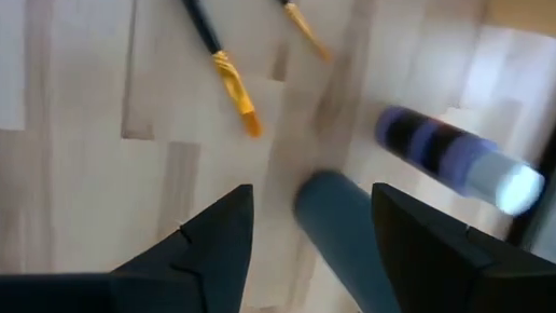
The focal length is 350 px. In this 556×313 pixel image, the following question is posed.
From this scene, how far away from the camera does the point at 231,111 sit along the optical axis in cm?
20.7

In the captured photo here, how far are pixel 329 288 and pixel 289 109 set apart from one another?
161mm

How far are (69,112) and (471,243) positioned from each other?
0.185 metres

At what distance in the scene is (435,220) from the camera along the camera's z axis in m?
0.078

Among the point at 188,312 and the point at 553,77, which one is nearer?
the point at 188,312

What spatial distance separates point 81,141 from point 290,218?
0.140 metres

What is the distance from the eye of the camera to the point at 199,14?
178 millimetres

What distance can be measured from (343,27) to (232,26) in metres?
0.069

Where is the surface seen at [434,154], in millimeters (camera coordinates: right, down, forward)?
(89, -1, 197)

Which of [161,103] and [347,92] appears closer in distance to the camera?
[161,103]

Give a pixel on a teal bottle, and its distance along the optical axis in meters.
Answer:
(345, 247), 0.191 meters

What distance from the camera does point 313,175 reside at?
24.4cm

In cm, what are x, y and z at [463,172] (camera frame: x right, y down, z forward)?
(9.7, 0.8, 18.0)

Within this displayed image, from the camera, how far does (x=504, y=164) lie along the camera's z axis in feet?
0.545

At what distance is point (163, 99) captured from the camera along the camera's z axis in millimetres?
191

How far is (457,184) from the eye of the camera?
185 millimetres

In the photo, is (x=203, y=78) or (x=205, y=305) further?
(x=203, y=78)

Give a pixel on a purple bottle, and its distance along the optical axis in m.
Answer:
(459, 158), 0.183 m

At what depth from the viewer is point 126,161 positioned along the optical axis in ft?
0.647
